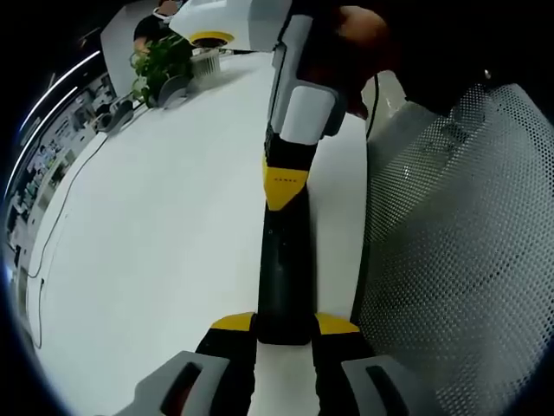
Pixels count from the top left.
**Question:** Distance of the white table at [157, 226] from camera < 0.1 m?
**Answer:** no

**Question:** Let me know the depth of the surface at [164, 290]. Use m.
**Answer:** 0.131 m

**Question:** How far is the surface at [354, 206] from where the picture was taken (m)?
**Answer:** 0.168 m

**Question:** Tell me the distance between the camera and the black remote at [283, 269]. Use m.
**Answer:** 0.128 m

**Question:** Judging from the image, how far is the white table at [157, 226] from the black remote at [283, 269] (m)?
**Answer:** 0.148 m

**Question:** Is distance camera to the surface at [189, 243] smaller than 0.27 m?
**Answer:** yes

